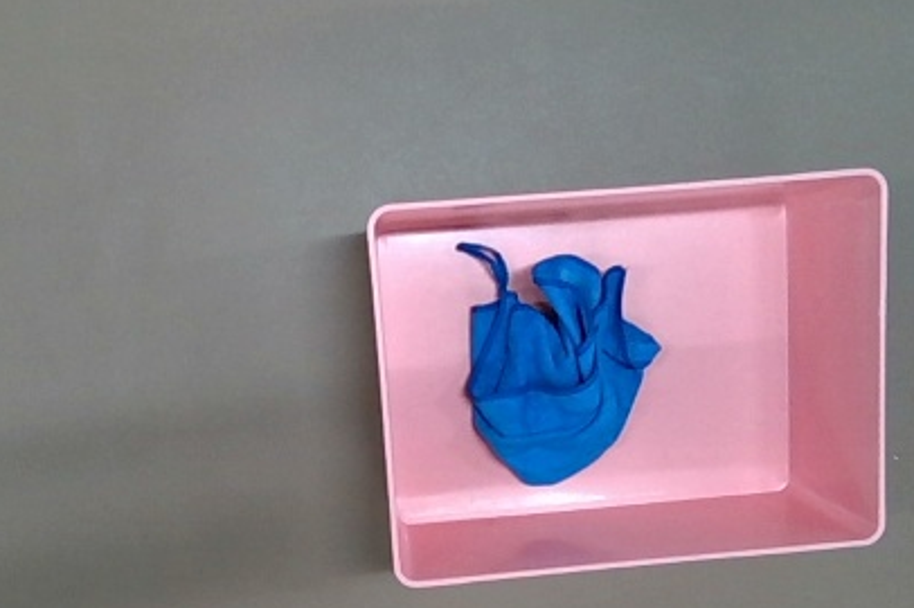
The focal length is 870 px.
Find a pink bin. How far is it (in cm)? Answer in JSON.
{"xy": [748, 449], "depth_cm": 65.3}
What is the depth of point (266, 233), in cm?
61.9
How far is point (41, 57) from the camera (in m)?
0.596
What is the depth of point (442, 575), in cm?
57.6
